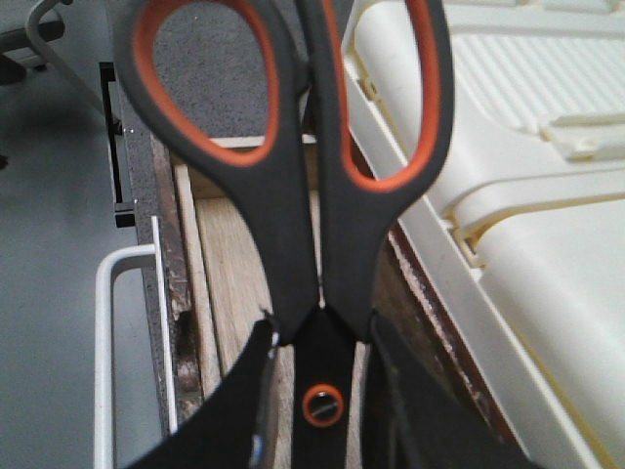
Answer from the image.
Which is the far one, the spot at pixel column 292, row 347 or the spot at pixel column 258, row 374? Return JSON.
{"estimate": "spot at pixel column 292, row 347"}

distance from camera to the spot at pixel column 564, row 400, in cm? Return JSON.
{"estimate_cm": 15.8}

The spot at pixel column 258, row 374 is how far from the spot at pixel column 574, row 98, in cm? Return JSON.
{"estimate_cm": 22.4}

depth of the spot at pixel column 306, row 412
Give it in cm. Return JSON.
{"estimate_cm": 11.5}

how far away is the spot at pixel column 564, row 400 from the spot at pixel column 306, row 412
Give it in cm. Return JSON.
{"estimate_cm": 9.5}

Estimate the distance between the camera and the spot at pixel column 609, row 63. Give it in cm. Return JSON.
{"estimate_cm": 27.4}

